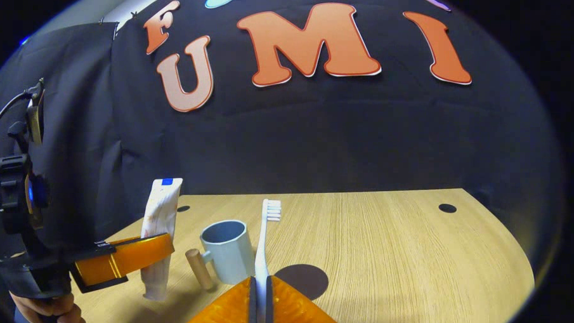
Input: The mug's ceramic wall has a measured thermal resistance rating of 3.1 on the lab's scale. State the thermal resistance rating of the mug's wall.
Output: The mug's wall has a thermal resistance rating of 3.1 on the lab's scale.
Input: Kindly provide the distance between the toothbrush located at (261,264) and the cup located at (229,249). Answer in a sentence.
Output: The distance of the toothbrush located at (261,264) from the cup located at (229,249) is about 10.5 centimeters.
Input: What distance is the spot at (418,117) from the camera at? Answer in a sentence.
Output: The camera is separated from the spot at (418,117) by 41.8 centimeters.
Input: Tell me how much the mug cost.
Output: I can't tell the mug's price from the photo.
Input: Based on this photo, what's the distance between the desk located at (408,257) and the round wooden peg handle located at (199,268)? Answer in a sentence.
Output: In the real scene, the desk located at (408,257) and the round wooden peg handle located at (199,268) are separated by 30.7 centimeters, point to point.
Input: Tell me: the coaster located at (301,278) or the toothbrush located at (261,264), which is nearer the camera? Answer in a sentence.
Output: Looking at the coaster located at (301,278) and the toothbrush located at (261,264), what sits nearer the lens is the toothbrush.
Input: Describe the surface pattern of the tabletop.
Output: Light wood grain
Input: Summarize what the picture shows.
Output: A wide-angle view shows gripper devices around a toothbrush, a tube and a mug on a wooden table, with large orange letters on a dark backdrop behind them.
